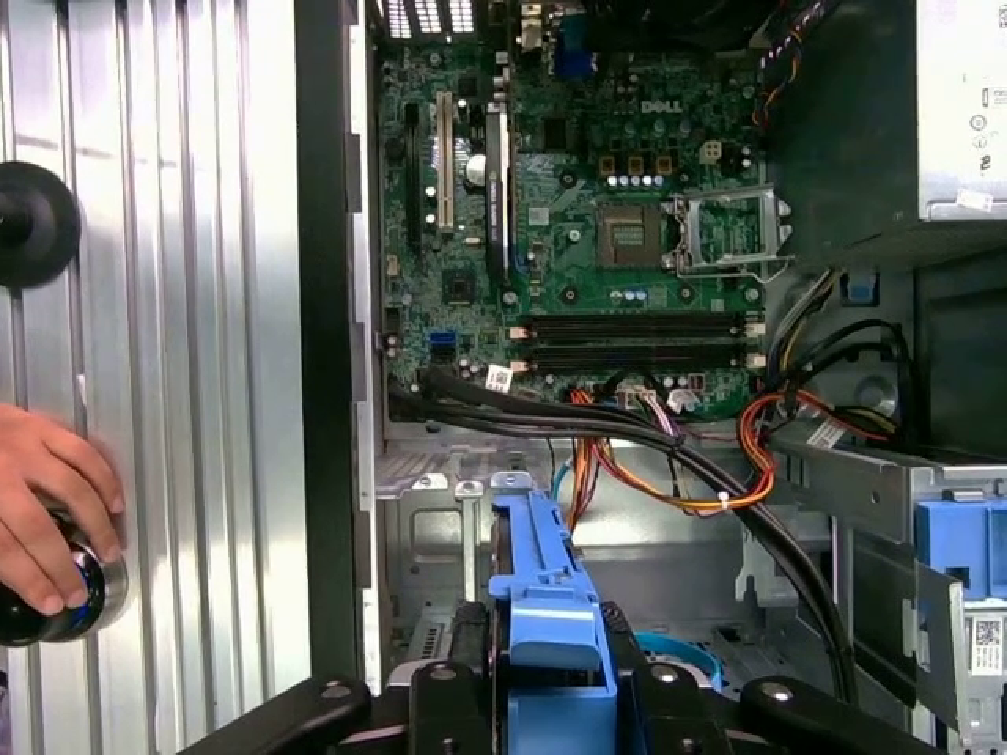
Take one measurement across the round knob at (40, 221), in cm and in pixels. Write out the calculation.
Physical span ≈ 7.7 cm
Opposite edges: (40, 167), (40, 283)
Span in the image = 283 − 167 = 116 px
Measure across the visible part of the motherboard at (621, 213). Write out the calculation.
Physical span ≈ 25.1 cm
Opposite edges: (382, 187), (784, 232)
Span in the image = √((784 − 382)² + (232 − 187)²) = 405 px
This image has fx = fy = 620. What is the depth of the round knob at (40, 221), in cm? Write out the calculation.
Distance from the camera = focal length × physical span ÷ span in the image = 620 × 7.7 ÷ 116 = 41.2 cm
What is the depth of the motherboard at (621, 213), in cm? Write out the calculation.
Distance from the camera = focal length × physical span ÷ span in the image = 620 × 25.1 ÷ 405 = 38.4 cm
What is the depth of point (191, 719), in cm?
42.0
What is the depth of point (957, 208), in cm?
26.0
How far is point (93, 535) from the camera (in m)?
0.394
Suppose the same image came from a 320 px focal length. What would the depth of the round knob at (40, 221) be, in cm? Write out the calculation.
Distance from the camera = focal length × physical span ÷ span in the image = 320 × 7.7 ÷ 116 = 21.2 cm
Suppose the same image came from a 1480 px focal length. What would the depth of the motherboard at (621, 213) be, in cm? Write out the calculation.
Distance from the camera = focal length × physical span ÷ span in the image = 1480 × 25.1 ÷ 405 = 91.7 cm
